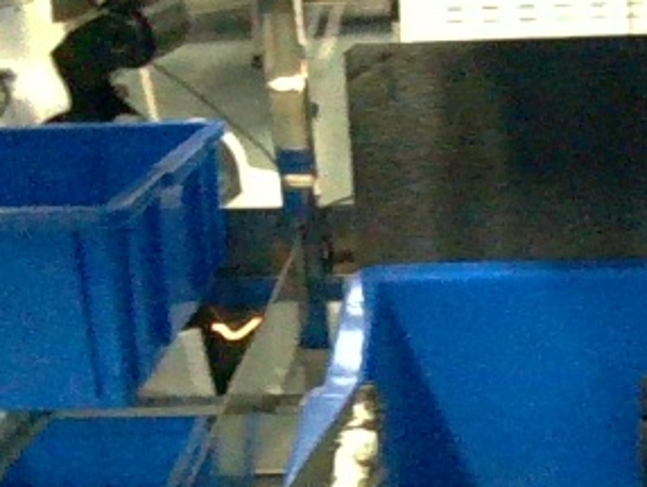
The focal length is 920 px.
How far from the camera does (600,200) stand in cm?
43.5

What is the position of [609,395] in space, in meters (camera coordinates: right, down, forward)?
(0.145, 0.077, 0.456)

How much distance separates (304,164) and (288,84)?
104 millimetres

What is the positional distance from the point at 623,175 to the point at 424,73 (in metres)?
0.108

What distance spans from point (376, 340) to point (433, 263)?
0.193 ft

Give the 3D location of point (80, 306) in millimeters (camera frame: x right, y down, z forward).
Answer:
(-170, 44, 676)

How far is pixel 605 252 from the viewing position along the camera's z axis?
44.4 centimetres

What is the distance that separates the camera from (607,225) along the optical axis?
1.439 feet

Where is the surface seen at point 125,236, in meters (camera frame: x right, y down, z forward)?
(-0.143, -0.006, 0.694)

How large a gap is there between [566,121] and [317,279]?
23.64 inches

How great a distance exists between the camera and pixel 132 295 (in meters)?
0.716

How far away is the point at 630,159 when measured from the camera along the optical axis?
16.75 inches

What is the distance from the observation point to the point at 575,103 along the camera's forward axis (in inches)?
16.56

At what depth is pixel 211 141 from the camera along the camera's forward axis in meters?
0.885

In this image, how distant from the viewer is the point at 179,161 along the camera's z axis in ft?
2.580

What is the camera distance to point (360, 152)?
0.448 m
